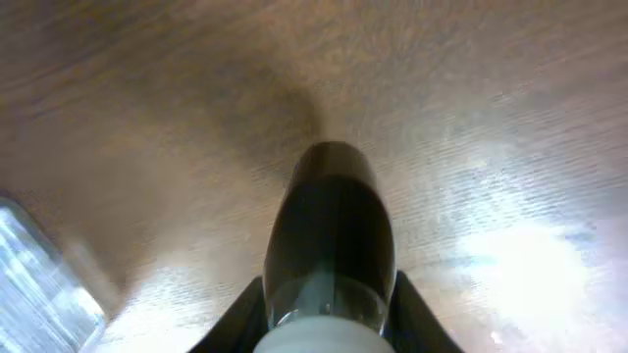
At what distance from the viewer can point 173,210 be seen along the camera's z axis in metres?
0.180

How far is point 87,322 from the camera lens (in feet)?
0.649

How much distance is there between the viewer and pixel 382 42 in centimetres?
14.2

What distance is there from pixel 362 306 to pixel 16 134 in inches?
7.92

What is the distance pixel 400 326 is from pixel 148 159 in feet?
0.503

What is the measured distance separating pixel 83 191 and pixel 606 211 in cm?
28.6

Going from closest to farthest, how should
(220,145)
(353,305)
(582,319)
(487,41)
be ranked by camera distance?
(353,305) → (487,41) → (220,145) → (582,319)

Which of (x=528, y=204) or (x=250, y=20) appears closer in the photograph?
(x=250, y=20)

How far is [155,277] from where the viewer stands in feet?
0.652

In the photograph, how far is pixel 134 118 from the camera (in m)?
0.161

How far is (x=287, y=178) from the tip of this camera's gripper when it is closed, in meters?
0.083

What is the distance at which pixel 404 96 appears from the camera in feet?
0.493

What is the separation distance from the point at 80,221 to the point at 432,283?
8.35 inches

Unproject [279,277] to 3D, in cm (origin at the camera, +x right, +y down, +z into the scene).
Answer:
(-0.7, 2.4, 7.4)

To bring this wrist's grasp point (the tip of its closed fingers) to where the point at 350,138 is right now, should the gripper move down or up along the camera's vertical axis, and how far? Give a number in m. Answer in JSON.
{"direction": "up", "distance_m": 0.053}

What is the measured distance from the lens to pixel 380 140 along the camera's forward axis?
15.9 centimetres

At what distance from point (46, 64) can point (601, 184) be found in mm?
283

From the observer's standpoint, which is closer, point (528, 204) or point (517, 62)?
point (517, 62)

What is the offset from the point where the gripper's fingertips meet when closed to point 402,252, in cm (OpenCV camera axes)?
(5.3, 1.0, 8.8)

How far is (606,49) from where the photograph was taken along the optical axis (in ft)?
0.454

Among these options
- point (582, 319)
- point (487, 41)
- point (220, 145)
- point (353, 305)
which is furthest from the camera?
point (582, 319)

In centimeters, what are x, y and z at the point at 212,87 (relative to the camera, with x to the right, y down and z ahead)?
(-4.8, -4.2, 15.3)

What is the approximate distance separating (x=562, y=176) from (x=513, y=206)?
0.027 meters

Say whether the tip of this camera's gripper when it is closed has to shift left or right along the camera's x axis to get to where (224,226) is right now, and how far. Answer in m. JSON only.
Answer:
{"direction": "left", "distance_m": 0.050}

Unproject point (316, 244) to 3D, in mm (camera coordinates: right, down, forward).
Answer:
(1, 16, 76)

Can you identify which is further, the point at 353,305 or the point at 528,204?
the point at 528,204

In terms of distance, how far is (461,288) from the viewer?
0.627 feet
